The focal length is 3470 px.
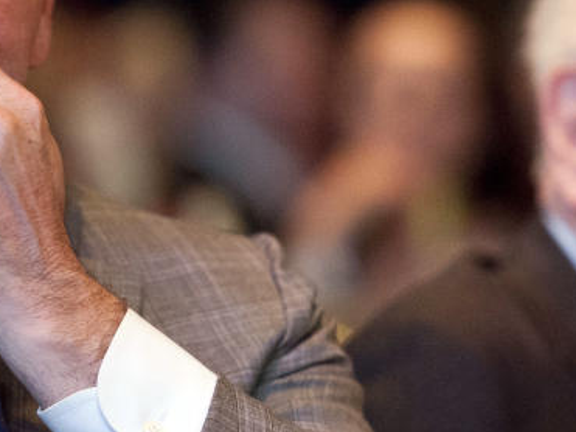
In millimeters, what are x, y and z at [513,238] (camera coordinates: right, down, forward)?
(317, 32, 4895)

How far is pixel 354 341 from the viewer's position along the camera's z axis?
173 inches

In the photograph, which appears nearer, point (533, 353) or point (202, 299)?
point (202, 299)

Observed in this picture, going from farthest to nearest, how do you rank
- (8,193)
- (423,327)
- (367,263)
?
(367,263)
(423,327)
(8,193)

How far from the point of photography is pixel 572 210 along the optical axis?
4.75m

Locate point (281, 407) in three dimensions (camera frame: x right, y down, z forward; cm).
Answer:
(-1, 19, 352)

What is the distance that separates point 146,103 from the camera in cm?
1164

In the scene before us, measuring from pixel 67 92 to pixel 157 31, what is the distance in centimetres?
166

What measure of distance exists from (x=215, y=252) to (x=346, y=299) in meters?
5.31

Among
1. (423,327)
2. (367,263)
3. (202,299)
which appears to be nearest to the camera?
(202,299)

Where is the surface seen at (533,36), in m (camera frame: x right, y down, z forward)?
(0.36, -0.26, 5.07)

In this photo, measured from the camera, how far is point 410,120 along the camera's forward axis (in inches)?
430

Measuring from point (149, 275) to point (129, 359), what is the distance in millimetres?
577

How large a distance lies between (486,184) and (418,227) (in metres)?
0.87

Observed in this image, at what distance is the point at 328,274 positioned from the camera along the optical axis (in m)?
9.44

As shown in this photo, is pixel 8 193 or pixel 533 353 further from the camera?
pixel 533 353

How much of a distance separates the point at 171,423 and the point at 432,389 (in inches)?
47.2

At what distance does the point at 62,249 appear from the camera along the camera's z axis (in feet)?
10.1

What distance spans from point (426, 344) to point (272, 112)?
823 cm

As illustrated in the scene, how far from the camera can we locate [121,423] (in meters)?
2.97

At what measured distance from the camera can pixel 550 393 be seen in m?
4.36

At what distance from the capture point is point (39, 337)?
2.99 meters
